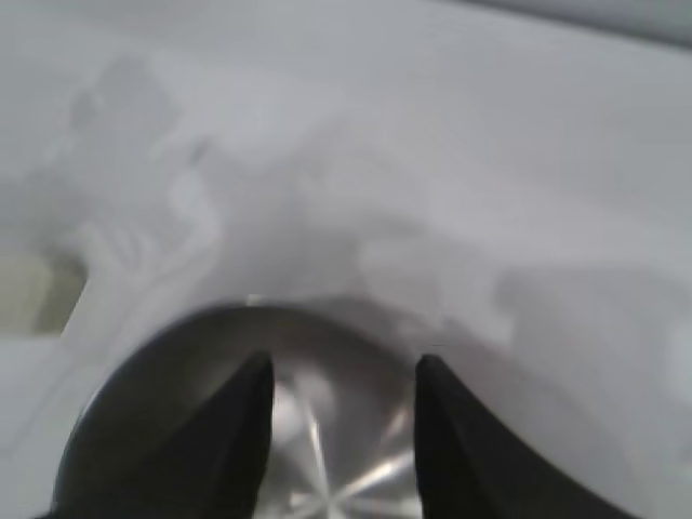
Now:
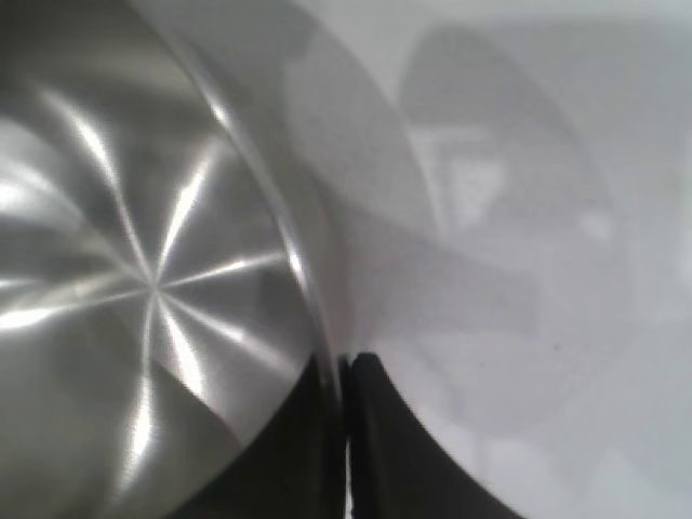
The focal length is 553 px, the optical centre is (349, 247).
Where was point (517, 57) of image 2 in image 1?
[495, 410]
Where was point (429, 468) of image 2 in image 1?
on the gripper
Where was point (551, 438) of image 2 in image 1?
out of view
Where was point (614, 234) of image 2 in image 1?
out of view
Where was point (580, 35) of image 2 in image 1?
[528, 410]
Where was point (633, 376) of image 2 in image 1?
out of view
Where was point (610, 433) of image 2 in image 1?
out of view
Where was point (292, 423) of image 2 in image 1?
on the gripper
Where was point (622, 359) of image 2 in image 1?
out of view
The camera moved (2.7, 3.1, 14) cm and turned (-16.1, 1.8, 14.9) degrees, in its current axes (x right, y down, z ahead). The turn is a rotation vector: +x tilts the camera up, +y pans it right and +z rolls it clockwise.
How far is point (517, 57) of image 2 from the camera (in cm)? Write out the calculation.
Same point in image 1: (495, 410)
Lens distortion: small
Without the rotation = (495, 410) rotated by (16.1, -1.8, -14.9) degrees = (488, 213)
Parallax in y = 213 - 57 = 156 px
Pixels from centre = 213 - 247 = -34 px
Depth = (focal length · move down - pixels from centre · move ahead) / parallax = (553 · 3.1 - (-34) · 14) / 156 = (1714.3 - (-476)) / 156 = 2190.3 / 156 = 14.0 cm
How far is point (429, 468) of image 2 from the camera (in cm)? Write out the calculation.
Same point in image 1: it moves with the camera, so can't triangulate
Depth ≈ 7.8 cm
